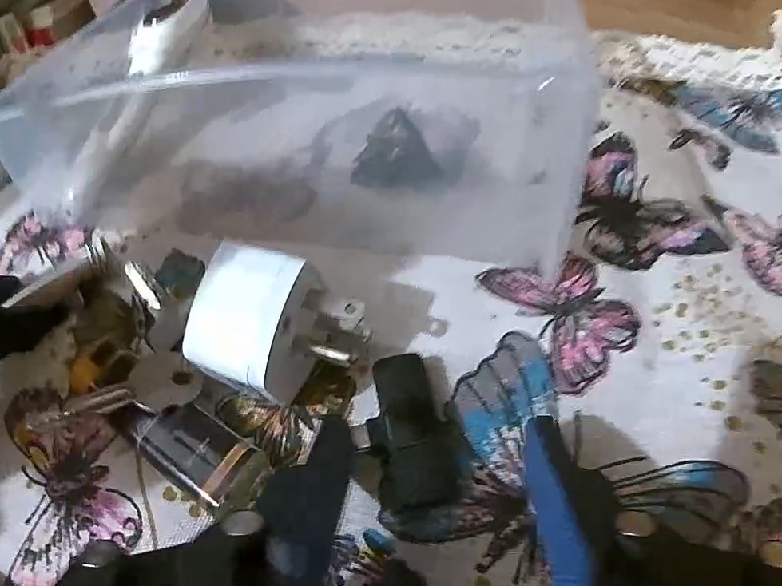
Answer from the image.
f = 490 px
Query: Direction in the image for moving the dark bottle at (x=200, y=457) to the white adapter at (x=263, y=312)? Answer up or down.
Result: up
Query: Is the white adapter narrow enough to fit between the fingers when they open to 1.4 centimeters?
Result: no
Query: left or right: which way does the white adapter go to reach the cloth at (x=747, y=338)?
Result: right
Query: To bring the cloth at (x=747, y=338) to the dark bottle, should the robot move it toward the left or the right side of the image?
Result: left
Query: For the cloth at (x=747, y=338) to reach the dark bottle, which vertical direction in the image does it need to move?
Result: down
